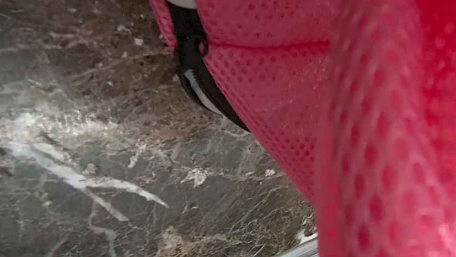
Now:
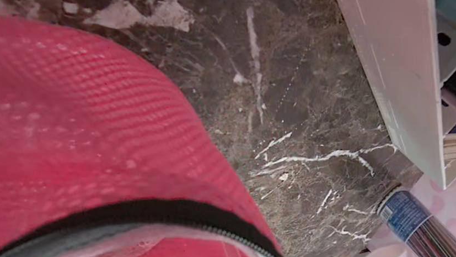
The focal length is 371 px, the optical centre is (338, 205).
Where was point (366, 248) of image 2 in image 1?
out of view
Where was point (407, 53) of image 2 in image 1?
out of view
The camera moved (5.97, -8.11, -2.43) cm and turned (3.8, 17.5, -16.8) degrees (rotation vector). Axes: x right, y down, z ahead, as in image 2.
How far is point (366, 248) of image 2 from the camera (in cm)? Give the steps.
In image 1: out of view, so can't triangulate
Depth by eye ~ 77.6 cm
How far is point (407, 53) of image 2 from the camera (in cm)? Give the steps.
In image 1: out of view, so can't triangulate
Depth by eye ~ 22.2 cm
